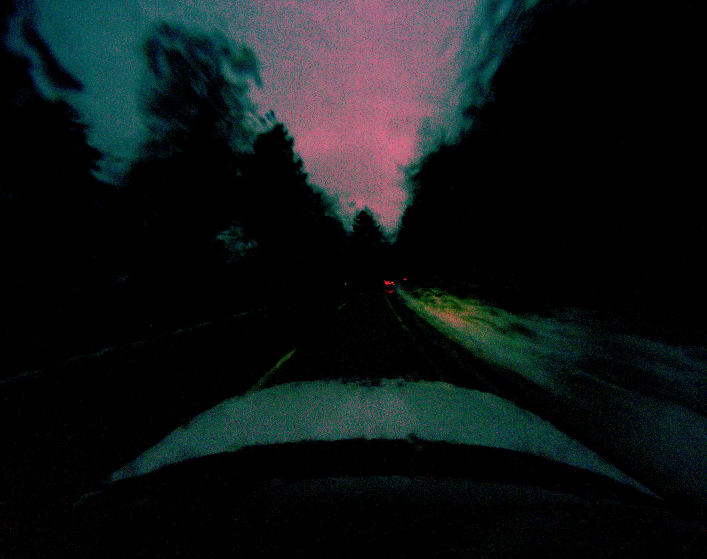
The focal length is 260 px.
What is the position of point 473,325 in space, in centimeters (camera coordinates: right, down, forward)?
(348, 143, 801)

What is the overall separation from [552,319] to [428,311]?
277 inches

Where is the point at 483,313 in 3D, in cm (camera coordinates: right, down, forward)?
(387, 108, 817)

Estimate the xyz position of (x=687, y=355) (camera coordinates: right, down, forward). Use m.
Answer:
(3.92, 0.91, 3.15)

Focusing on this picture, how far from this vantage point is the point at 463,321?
887cm

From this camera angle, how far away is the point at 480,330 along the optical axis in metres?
7.47

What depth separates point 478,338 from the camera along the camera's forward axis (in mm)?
7015

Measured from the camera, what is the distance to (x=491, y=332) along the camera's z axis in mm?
7007

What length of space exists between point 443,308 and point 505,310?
13.6 feet

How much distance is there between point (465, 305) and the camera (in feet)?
32.1

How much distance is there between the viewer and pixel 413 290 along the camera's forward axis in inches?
946

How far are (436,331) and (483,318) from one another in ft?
5.24

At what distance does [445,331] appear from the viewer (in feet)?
23.0

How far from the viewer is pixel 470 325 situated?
812 cm

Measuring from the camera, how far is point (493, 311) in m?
7.86

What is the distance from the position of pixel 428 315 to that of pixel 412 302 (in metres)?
5.85
